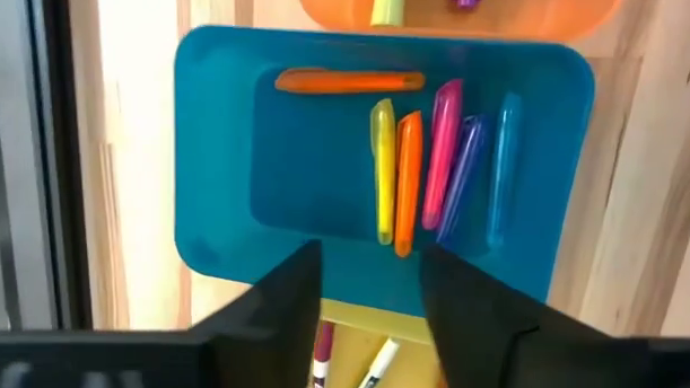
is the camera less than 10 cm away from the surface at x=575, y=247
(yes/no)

No.

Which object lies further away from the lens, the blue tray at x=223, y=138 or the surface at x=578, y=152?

The blue tray at x=223, y=138 is further.

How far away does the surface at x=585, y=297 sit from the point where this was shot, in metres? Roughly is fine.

Somewhere near 0.21 m.

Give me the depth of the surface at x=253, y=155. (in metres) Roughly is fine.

Roughly 0.24 m from the viewpoint.

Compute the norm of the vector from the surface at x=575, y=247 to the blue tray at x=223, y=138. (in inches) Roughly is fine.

Roughly 8 in.

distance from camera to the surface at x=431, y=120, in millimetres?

Looks like 211 mm.

